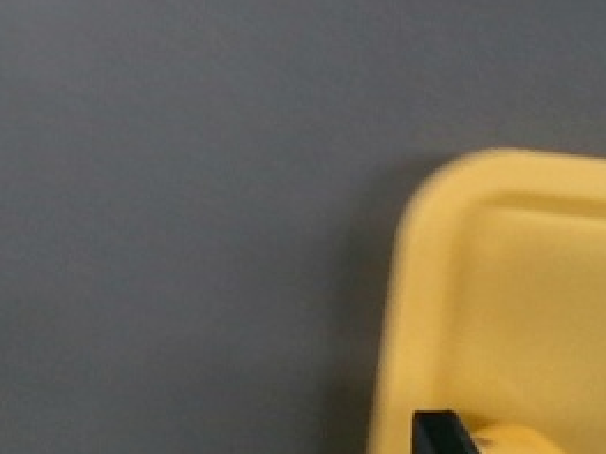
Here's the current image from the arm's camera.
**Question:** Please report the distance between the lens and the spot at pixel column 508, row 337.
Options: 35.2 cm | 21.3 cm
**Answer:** 35.2 cm

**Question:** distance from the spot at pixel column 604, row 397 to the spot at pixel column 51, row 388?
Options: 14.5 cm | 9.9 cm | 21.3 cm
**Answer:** 21.3 cm

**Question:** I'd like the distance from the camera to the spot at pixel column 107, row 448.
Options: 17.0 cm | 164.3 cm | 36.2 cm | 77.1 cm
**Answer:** 36.2 cm

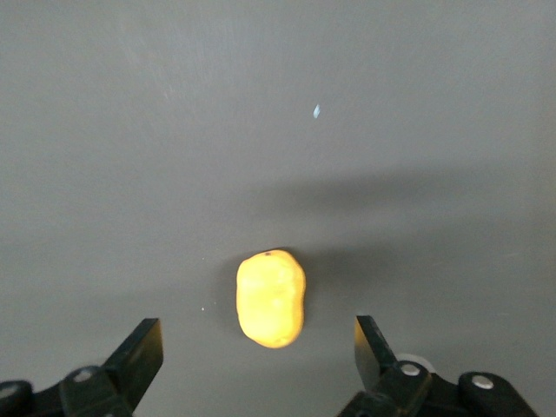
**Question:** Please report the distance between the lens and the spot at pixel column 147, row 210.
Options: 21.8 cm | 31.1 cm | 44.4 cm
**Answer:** 31.1 cm

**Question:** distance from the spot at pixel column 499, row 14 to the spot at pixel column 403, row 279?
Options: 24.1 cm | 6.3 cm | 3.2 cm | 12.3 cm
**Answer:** 24.1 cm

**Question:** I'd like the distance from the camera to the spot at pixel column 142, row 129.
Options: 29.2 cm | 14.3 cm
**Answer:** 29.2 cm

